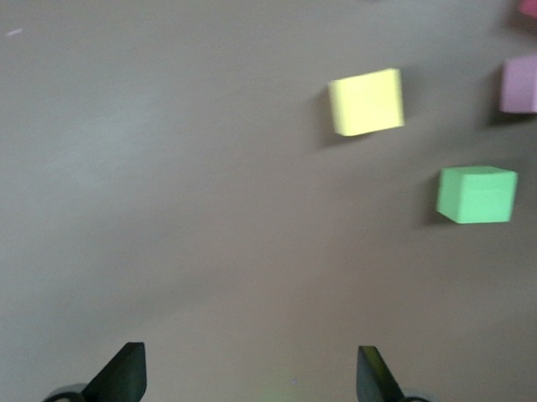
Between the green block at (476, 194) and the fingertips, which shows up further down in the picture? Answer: The fingertips
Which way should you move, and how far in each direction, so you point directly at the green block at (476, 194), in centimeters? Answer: Right 24.5 centimeters, then up 7.9 centimeters
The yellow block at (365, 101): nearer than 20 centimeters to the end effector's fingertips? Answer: No
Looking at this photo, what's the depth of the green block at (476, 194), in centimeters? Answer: Approx. 41.7 centimeters
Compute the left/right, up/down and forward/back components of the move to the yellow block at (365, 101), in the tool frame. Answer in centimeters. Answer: Right 10.6 centimeters, then up 17.6 centimeters, then forward 23.4 centimeters
